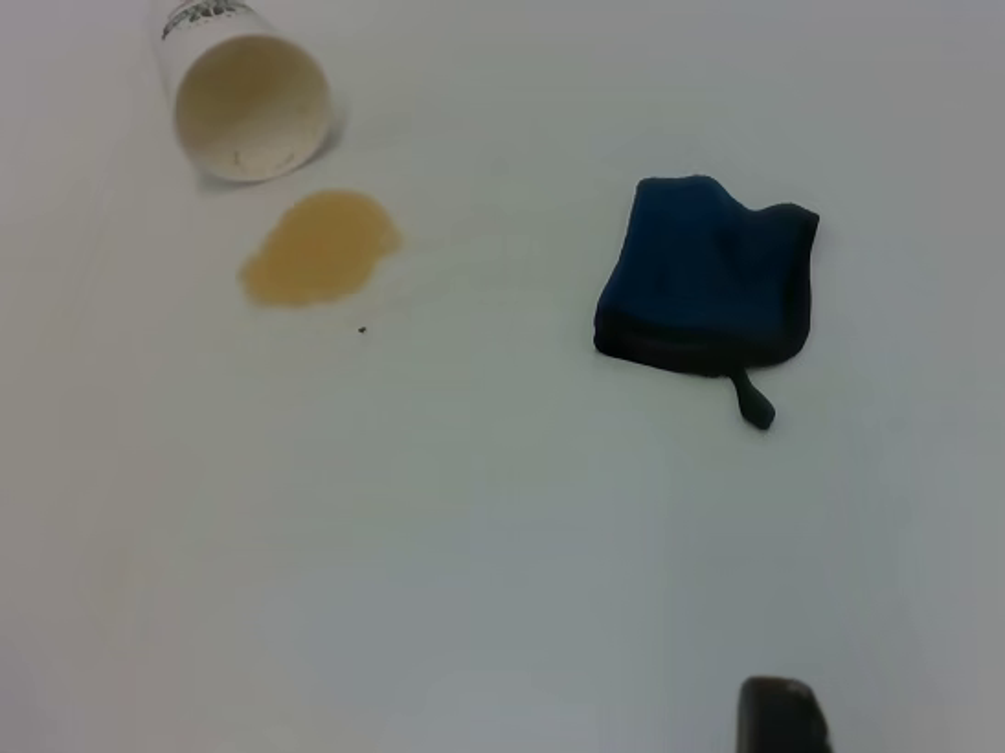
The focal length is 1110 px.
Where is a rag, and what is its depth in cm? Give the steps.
Position in the image: (708, 274)
Edge pixels: (618, 263), (808, 327)
Size in the image = √((808 - 618)² + (327 - 263)²) = 200 px
Actual size ≈ 10.5 cm
Depth = focal length × actual size / size in the image = 1110 × 10.5 / 200 = 58.3 cm
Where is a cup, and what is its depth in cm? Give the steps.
Position in the image: (248, 90)
Edge pixels: (168, 102), (317, 64)
Size in the image = √((317 - 168)² + (102 - 64)²) = 154 px
Actual size ≈ 8.4 cm
Depth = focal length × actual size / size in the image = 1110 × 8.4 / 154 = 60.5 cm
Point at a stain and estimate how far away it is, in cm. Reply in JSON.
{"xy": [318, 247], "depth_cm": 62.0}
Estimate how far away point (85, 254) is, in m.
0.619
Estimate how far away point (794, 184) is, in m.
0.640
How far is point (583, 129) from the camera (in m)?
0.666
